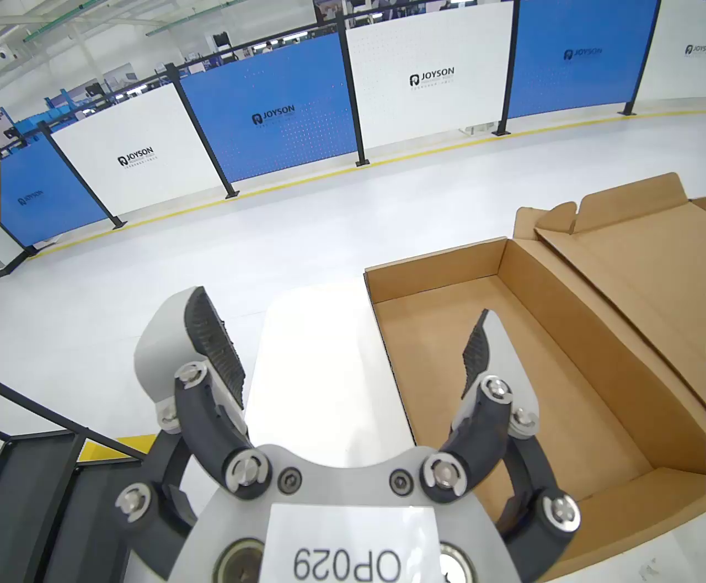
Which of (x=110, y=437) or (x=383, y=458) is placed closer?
(x=383, y=458)

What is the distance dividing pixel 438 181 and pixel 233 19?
9.713 feet

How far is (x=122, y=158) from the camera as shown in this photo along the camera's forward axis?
8.131 ft

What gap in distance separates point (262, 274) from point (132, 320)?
0.928 meters

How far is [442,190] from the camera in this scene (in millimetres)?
2047

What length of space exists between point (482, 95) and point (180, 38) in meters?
3.584

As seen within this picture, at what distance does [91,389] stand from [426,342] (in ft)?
6.092

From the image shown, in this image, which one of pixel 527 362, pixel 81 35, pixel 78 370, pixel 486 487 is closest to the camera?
pixel 486 487

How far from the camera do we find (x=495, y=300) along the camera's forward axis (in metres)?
0.371

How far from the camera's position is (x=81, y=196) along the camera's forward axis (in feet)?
8.657

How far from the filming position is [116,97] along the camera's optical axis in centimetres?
224.0

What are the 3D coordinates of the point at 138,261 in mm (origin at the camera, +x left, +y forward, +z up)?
(1791, 2248, 313)

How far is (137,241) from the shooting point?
253.4 cm

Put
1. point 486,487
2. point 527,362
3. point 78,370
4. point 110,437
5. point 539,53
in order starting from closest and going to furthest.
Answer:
point 486,487 < point 527,362 < point 110,437 < point 78,370 < point 539,53

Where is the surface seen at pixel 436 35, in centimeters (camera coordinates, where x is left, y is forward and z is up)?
(-76.6, 203.4, 215.9)

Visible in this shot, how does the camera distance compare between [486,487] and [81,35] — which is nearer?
[486,487]

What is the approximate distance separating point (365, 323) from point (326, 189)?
234.3 cm

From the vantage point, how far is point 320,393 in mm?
324

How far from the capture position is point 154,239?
98.19 inches

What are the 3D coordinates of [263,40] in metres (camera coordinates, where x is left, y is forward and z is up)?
(0.675, 2.115, 2.187)

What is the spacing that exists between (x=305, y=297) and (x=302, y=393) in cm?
17.0

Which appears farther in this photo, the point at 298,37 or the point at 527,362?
the point at 298,37

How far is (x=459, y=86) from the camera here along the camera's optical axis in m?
2.309
